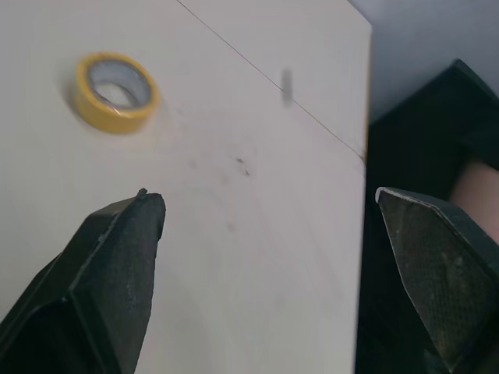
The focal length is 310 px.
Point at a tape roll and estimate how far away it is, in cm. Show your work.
Position in the image: (117, 95)
Edge pixels: (75, 92), (157, 92)
Span in pixels = 157 − 75 = 82 px
Physical span ≈ 5.2 cm
Distance from the camera = focal length × physical span / span in pixels = 310 × 5.2 / 82 = 19.7 cm
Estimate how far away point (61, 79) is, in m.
0.19
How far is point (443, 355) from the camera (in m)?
0.07
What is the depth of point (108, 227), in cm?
6.6
